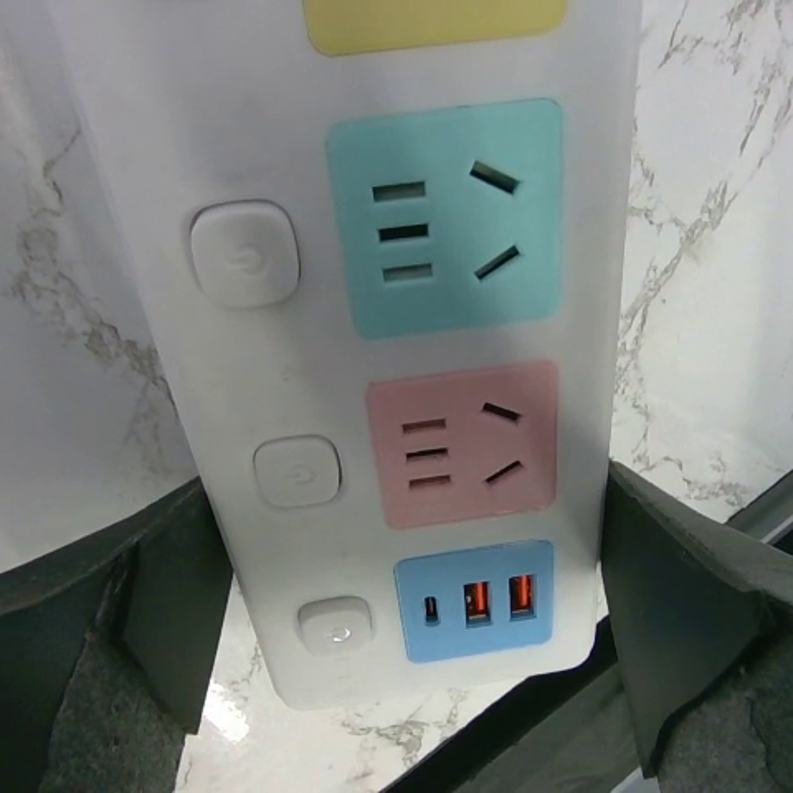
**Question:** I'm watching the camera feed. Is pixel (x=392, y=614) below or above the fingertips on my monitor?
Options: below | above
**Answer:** below

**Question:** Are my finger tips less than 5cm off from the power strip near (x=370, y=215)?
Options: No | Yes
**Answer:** No

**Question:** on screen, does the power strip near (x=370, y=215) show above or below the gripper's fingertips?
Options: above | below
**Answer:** above

